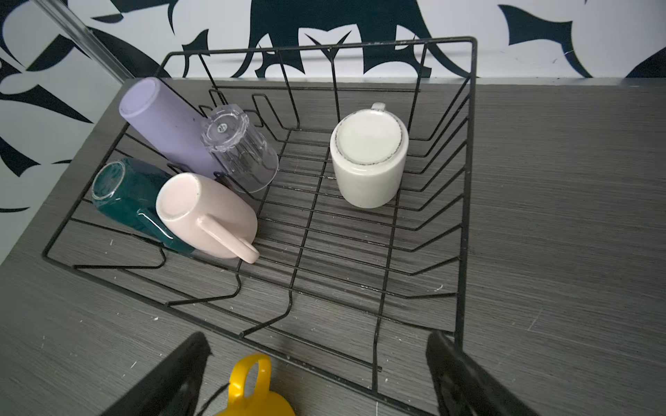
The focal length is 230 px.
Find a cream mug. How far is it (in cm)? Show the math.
Pixel: (371, 136)
Endpoints: (333, 164), (407, 148)
Apparent size = sqrt((407 - 333)**2 + (164 - 148)**2) = 76 px
Actual size ~ 7.7 cm
Depth = focal length * actual size / apparent size = 230 * 7.7 / 76 = 23.3 cm
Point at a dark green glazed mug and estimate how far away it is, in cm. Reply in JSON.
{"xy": [128, 182], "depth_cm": 25.8}
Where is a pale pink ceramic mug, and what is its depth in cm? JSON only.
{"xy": [202, 211], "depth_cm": 23.8}
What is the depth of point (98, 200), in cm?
25.4
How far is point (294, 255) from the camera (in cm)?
32.4
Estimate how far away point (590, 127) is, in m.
0.307
